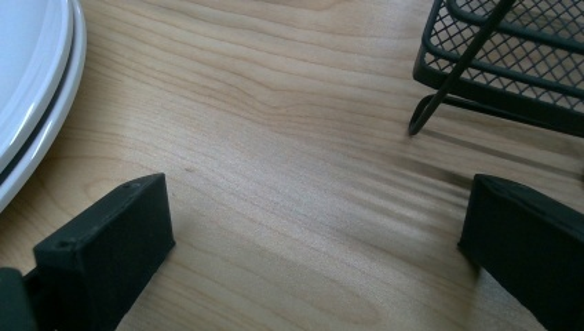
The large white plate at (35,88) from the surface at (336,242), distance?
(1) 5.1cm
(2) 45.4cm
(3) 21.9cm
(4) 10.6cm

(4)

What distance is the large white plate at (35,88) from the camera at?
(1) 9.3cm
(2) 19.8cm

(1)

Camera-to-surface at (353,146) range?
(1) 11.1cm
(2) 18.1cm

(1)

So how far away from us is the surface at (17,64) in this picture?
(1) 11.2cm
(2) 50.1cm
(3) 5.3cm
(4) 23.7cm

(1)

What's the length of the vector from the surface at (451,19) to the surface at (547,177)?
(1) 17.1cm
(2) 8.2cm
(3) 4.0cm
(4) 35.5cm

(2)

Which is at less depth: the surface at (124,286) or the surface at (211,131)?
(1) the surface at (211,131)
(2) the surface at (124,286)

(2)

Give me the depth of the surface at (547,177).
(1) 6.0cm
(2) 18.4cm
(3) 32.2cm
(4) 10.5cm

(4)

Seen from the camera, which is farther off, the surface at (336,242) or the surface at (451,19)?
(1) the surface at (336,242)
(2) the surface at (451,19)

(2)

